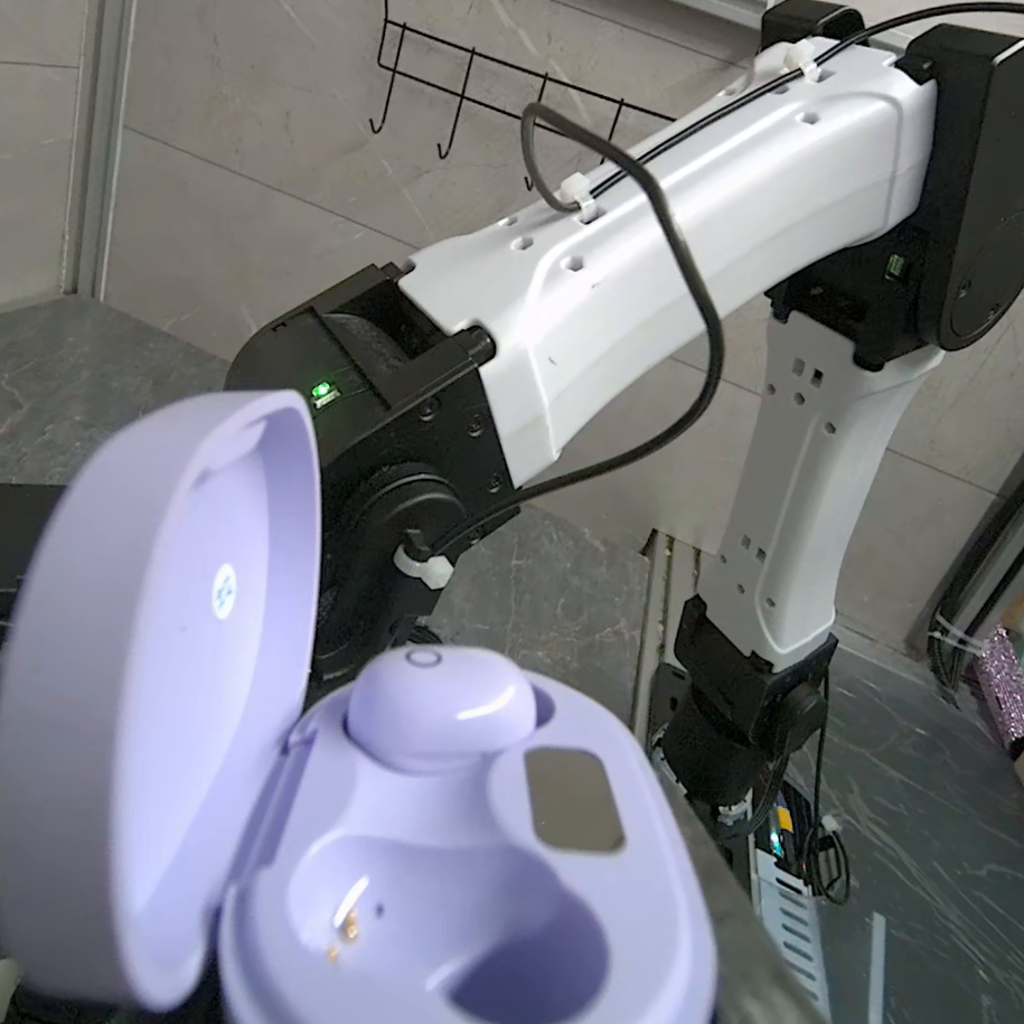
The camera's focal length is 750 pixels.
1. Tell me how long the matching lavender earbud at x=435, y=706 is, end to end. Tell me briefly.
around 21 mm
